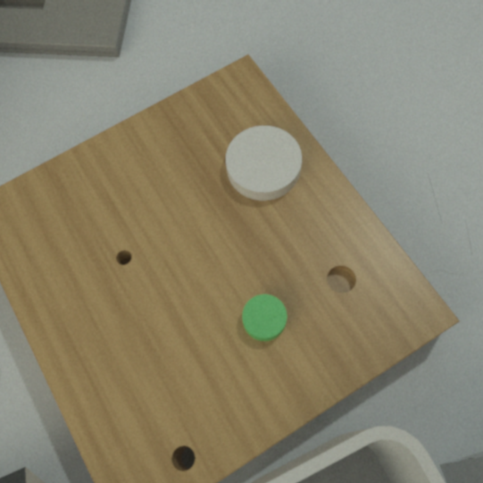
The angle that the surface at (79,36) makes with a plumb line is 90 deg.
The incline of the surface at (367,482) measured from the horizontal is 0 deg.
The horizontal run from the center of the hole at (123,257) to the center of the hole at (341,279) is 10.4 centimetres.
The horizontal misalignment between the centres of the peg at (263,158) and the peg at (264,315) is 7.9 centimetres.
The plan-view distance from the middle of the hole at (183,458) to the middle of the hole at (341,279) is 10.5 centimetres.
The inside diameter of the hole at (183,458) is 1.0 centimetres.
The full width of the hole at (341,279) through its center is 1.3 centimetres.
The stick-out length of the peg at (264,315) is 0.7 centimetres.
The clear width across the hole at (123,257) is 0.8 centimetres.
